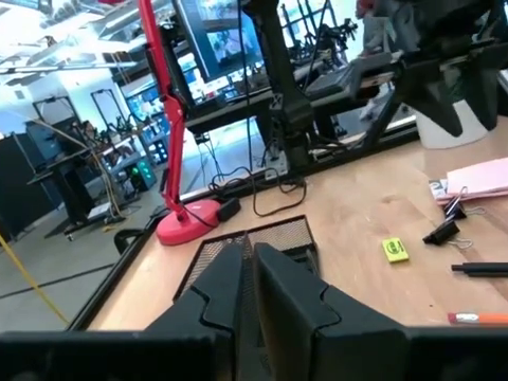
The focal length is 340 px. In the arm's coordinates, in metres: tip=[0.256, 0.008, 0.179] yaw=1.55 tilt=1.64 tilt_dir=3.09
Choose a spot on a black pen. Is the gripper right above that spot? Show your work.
Black pen: at (477, 269)
Going straight down, the gripper lands: below the image
Error right in the image ~ 0.177 m
Error up in the image ~ 0.178 m
Image right, in the arm's axes = (cos(yaw), sin(yaw)) = (cos(1.55), sin(1.55)) = (0.021, 1.000)
Image up, in the arm's axes = (-sin(yaw), cos(yaw)) = (-1.000, 0.021)
Move = error right * image right + error up * image up = 0.177 * (0.021, 1.000) + 0.178 * (-1.000, 0.021) = (-0.174, 0.181) m
Target = tip + move = (0.256, 0.008) + (-0.174, 0.181) = (0.082, 0.189) m
Distance to move = sqrt((-0.174)**2 + 0.181**2) = 0.251 m
Lined up (within 0.02 m)? 0.251 >= 0.02, so no
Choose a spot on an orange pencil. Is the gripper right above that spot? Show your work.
Orange pencil: at (479, 318)
Going straight down, the gripper lands: below the image
Error right in the image ~ 0.143 m
Error up in the image ~ 0.131 m
Image right, in the arm's axes = (cos(yaw), sin(yaw)) = (cos(1.55), sin(1.55)) = (0.021, 1.000)
Image up, in the arm's axes = (-sin(yaw), cos(yaw)) = (-1.000, 0.021)
Move = error right * image right + error up * image up = 0.143 * (0.021, 1.000) + 0.131 * (-1.000, 0.021) = (-0.128, 0.146) m
Target = tip + move = (0.256, 0.008) + (-0.128, 0.146) = (0.128, 0.154) m
Distance to move = sqrt((-0.128)**2 + 0.146**2) = 0.194 m
Lined up (within 0.02 m)? 0.194 >= 0.02, so no
